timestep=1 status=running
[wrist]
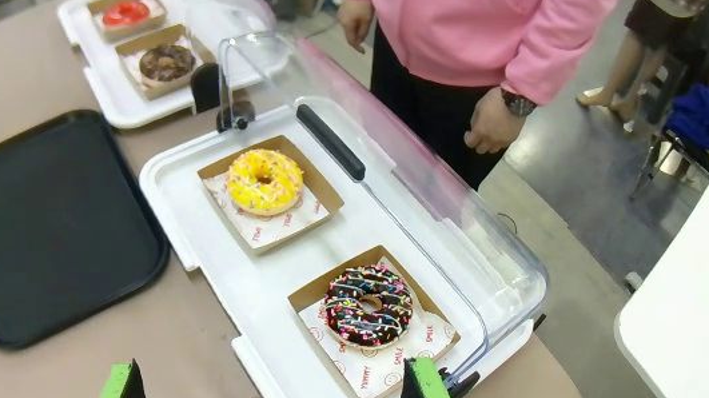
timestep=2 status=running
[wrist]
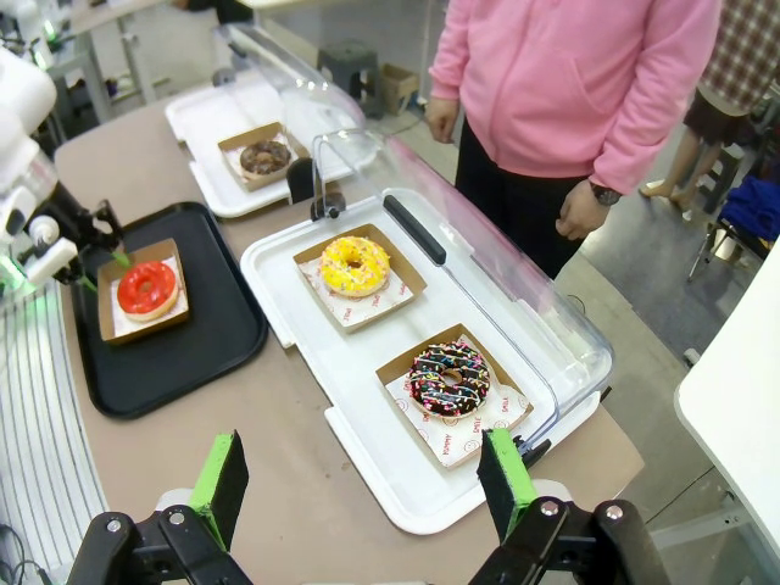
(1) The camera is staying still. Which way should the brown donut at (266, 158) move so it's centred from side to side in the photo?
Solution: right
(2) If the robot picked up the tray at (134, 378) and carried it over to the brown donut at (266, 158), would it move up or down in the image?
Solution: up
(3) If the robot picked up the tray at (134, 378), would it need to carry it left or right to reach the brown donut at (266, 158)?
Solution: right
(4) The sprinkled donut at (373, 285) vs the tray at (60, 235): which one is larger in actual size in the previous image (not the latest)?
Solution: the tray
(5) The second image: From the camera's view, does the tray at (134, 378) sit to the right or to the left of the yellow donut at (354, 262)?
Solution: left
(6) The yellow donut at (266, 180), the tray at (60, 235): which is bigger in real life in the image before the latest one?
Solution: the tray
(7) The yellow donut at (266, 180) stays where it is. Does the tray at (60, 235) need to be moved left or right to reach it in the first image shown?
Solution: right
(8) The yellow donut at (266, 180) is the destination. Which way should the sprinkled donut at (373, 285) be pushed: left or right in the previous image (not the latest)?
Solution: left
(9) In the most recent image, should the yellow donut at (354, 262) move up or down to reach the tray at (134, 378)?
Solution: down
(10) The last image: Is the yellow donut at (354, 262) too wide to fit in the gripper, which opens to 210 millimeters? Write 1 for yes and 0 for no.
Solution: 0
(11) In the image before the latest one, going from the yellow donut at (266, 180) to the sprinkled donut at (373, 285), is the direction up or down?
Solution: down
